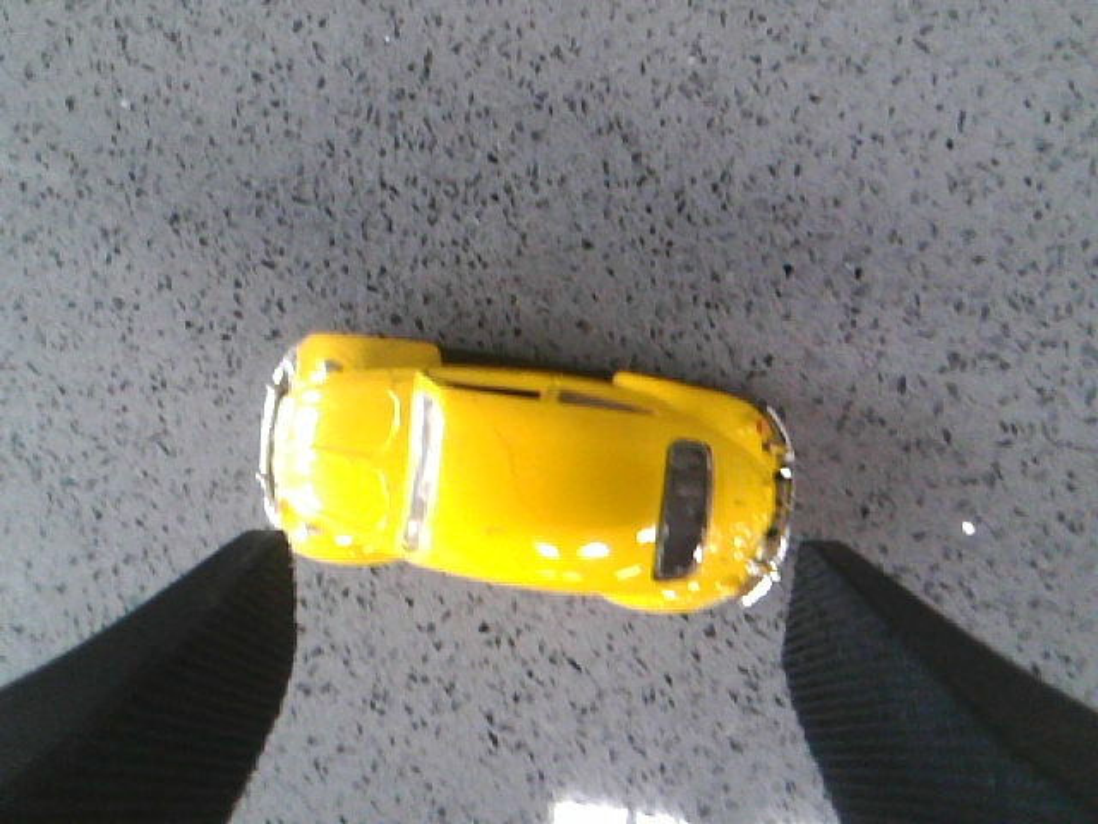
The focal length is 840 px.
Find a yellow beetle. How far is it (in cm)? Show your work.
Pixel: (639, 490)
Opposite edges: (261, 433), (789, 514)
Span in pixels = √((789 - 261)² + (514 - 433)²) = 534 px
Physical span ≈ 11.2 cm
Depth = focal length × physical span / span in pixels = 840 × 11.2 / 534 = 17.6 cm
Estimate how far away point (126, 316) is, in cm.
20.0
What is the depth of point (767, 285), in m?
0.186
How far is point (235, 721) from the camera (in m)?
0.098
